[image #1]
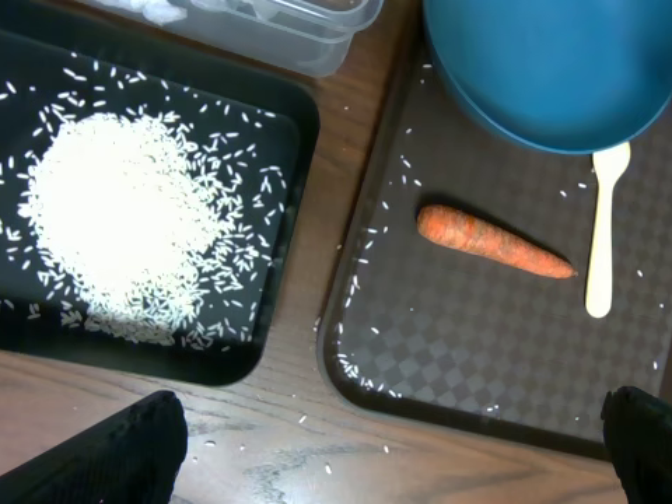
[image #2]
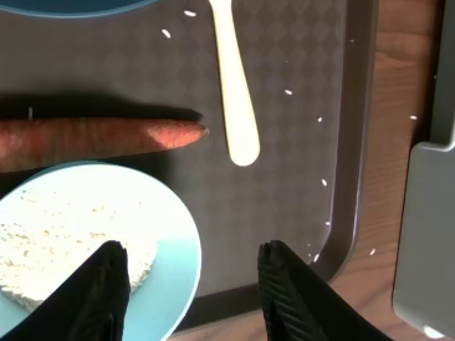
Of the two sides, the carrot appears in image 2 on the left.
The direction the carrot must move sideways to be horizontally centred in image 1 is left.
